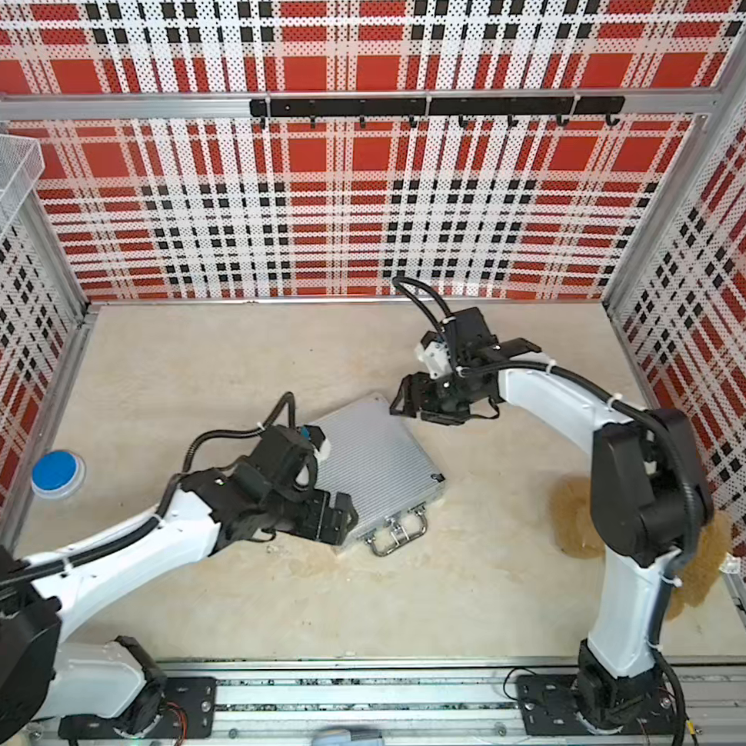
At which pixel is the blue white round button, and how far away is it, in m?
(54, 477), 0.943 m
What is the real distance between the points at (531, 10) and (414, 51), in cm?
17.3
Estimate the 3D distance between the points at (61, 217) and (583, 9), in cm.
95.6
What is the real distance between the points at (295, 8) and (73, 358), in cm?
78.3
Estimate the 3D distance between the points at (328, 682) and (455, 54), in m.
0.942
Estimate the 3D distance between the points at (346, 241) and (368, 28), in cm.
41.9
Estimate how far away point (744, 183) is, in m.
0.885
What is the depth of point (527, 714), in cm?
73.7
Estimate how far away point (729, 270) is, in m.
0.922
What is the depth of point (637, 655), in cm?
61.8
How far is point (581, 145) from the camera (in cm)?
98.7
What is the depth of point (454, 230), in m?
1.157
